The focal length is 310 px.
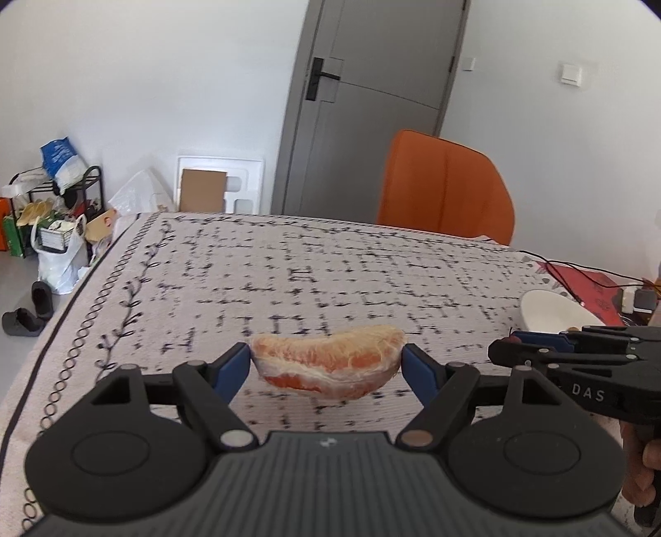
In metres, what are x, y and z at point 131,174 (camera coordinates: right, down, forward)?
(-1.076, -0.554, 1.369)

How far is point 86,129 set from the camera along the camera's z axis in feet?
3.750

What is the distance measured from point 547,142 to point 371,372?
1.260 meters

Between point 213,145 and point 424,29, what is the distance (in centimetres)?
133.5

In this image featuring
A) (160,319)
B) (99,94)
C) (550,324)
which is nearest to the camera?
(160,319)

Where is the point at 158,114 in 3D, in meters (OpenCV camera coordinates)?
(-0.866, -0.826, 1.246)

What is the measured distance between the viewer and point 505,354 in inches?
7.38

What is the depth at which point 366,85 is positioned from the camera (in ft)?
4.554

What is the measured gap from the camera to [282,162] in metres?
1.542

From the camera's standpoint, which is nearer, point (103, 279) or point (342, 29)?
point (103, 279)

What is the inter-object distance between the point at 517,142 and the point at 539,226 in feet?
1.270

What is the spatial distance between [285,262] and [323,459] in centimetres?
29.5

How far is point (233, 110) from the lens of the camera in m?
1.338

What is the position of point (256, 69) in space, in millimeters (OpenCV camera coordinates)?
(-353, -1021, 1244)

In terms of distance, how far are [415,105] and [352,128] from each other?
0.401 meters

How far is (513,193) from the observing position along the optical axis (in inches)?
43.52

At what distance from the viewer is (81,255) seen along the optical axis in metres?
1.145

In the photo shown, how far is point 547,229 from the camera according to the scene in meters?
0.938

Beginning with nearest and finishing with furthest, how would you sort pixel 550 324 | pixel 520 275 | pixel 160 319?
pixel 160 319, pixel 550 324, pixel 520 275

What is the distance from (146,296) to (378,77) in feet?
5.287

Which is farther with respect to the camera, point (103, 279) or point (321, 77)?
point (321, 77)

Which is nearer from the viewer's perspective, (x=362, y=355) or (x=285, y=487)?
(x=285, y=487)

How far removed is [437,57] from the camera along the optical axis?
4.393 feet
